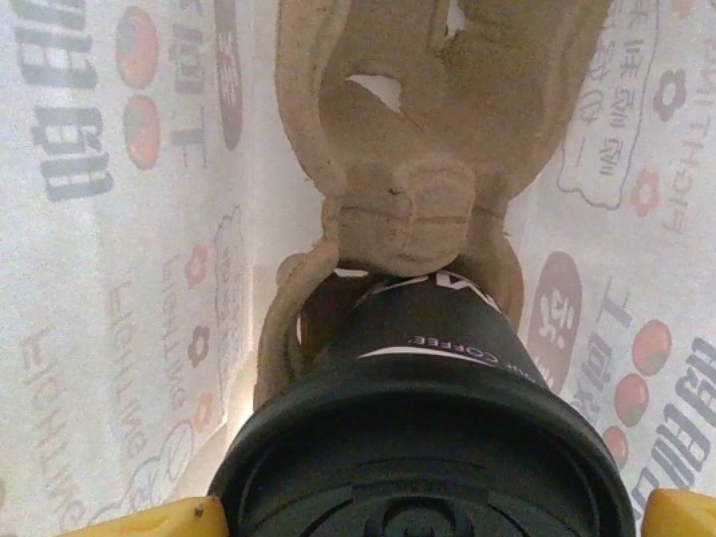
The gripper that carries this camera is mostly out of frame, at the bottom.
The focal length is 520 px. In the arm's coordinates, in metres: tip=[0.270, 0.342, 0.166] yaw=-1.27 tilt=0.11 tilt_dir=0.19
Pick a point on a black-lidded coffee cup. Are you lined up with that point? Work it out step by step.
Black-lidded coffee cup: pixel (418, 496)
Where the gripper would land: (435, 520)
Error right in the image: about -0.002 m
Error up in the image: about 0.016 m
Image right, in the arm's axes = (cos(yaw), sin(yaw)) = (cos(-1.27), sin(-1.27)) = (0.296, -0.955)
Image up, in the arm's axes = (-sin(yaw), cos(yaw)) = (0.955, 0.296)
Move = error right * image right + error up * image up = -0.002 * (0.296, -0.955) + 0.016 * (0.955, 0.296) = (0.015, 0.007) m
Target = tip + move = (0.270, 0.342) + (0.015, 0.007) = (0.285, 0.349) m
Distance to move = sqrt(0.015^2 + 0.007^2) = 0.017 m
Lined up (within 0.02 m)? 0.017 < 0.02, so yes
